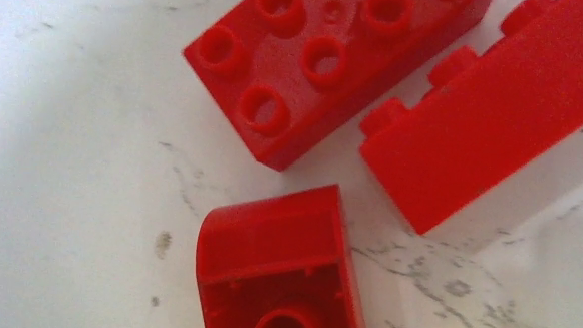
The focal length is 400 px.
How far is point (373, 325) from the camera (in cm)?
9.9
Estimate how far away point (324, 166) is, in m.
0.102
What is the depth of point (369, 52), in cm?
7.9
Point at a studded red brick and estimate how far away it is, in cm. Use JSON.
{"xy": [330, 53], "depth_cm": 8.0}
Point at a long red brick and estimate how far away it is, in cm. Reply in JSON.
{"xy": [501, 103], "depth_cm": 6.6}
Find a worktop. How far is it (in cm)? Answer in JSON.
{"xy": [89, 174], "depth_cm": 11.3}
